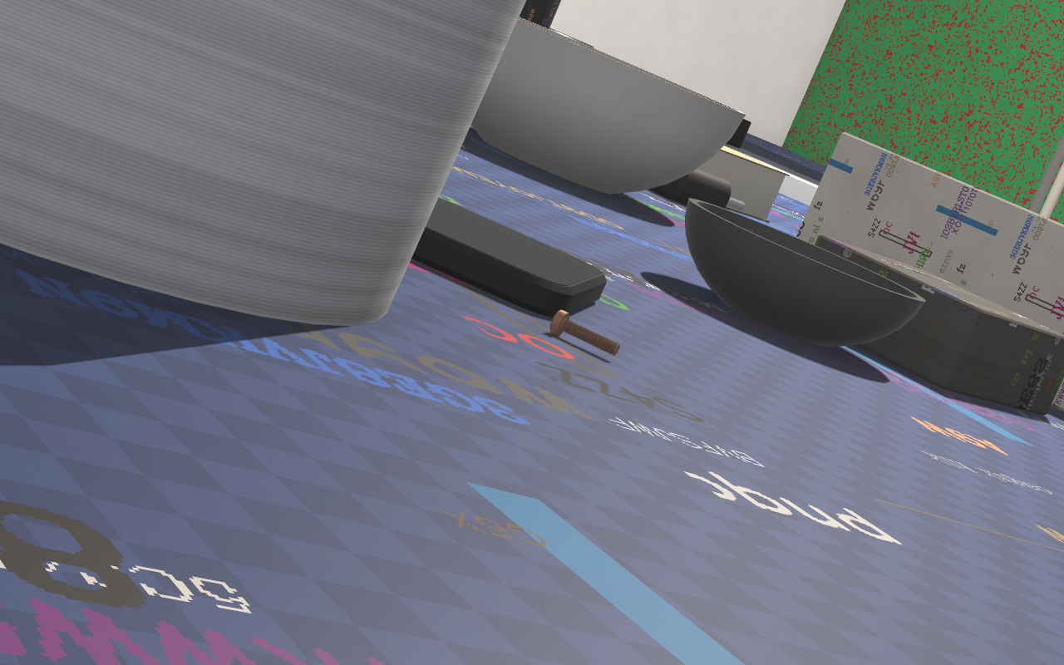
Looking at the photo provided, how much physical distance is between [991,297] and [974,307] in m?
0.14

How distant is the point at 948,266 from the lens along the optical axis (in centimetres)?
84.7

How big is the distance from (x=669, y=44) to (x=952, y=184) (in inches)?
116.83

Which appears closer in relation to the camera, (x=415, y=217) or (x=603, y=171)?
(x=415, y=217)

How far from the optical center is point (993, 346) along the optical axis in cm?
72.3

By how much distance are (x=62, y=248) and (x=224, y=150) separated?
0.03 metres

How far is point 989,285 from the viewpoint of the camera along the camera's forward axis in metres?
0.84

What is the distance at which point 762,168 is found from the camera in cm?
123.7

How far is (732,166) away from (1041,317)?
0.40 metres

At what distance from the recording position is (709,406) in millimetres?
459

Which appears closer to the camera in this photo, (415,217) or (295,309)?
(295,309)

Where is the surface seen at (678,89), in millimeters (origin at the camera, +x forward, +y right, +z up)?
(892, 63, 105)

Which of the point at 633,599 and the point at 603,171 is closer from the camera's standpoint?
the point at 633,599

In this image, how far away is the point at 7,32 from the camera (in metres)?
0.31

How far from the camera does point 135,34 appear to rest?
1.047 feet

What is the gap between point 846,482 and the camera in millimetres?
436

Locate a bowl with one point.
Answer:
(793, 281)

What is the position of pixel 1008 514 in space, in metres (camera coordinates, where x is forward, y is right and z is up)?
(0.488, 0.112, -0.043)
